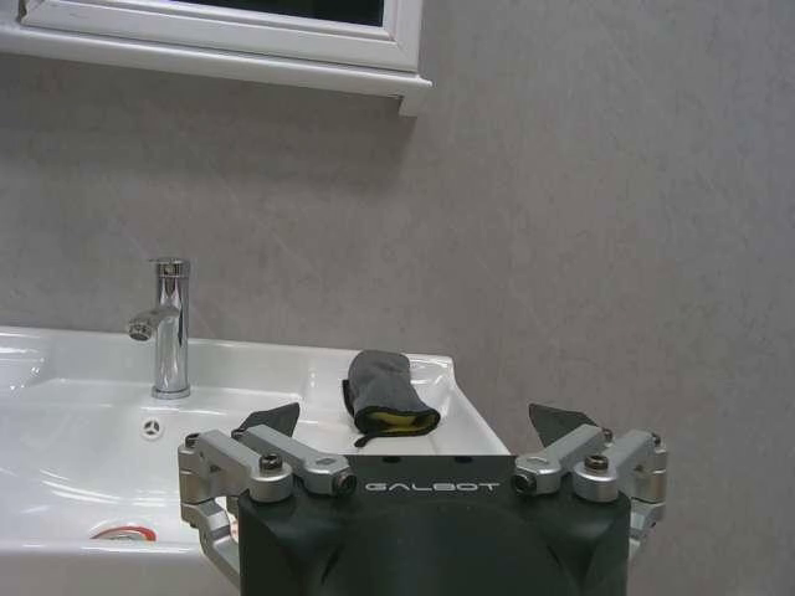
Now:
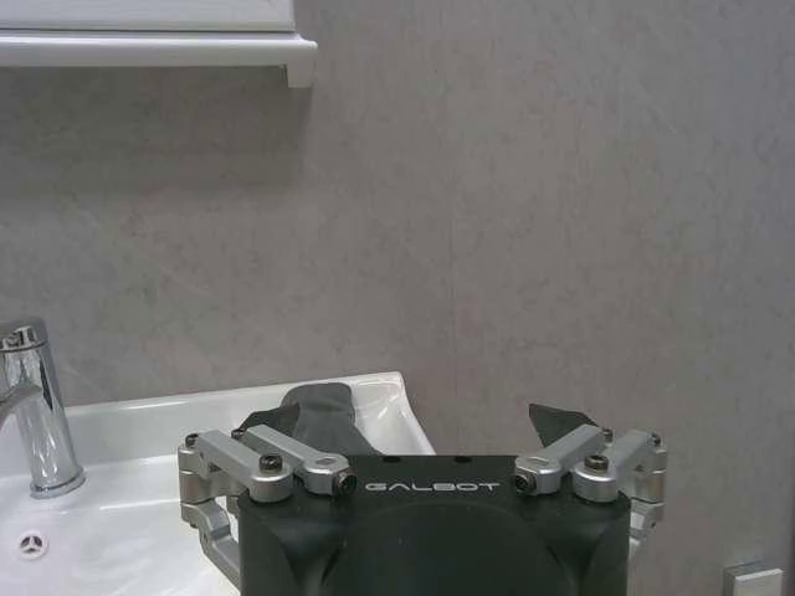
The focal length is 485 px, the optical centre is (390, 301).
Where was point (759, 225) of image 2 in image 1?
[787, 284]
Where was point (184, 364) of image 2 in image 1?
[278, 319]
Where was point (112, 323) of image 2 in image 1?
[230, 276]
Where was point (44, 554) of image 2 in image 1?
[159, 437]
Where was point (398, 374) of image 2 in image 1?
[449, 359]
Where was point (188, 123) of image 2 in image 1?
[318, 131]
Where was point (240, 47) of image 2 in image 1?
[375, 79]
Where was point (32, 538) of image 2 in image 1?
[153, 423]
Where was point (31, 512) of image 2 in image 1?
[152, 405]
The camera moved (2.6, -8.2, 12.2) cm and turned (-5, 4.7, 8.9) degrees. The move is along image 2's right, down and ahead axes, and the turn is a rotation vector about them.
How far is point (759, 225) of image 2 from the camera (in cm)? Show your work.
Match in image 1: (787, 284)
Lens distortion: small
Corrected for the turn = (787, 284) rotated by (5, -4.7, -8.9) degrees = (719, 188)
Parallax in x = 719 - 759 = -40 px
Pixels from centre = 719 - 390 = 329 px
Depth = (focal length × move right - pixels from centre × move ahead) / parallax = (485 × 2.6 - 329 × 12.2) / (-40) = (1261 - 4013.8) / (-40) = -2752.8 / (-40) = 68.8 cm
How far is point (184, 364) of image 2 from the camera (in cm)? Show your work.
Match in image 1: (278, 319)
Lens distortion: small
Corrected for the turn = (278, 319) rotated by (5, -4.7, -8.9) degrees = (236, 297)
Parallax in y = 297 - 364 = -67 px
Pixels from centre = 297 - 301 = -4 px
Depth = (focal length × move down - pixels from centre × move ahead) / parallax = (485 × (-8.2) - (-4) × 12.2) / (-67) = (-3977 - (-48.8)) / (-67) = -3928.2 / (-67) = 58.6 cm
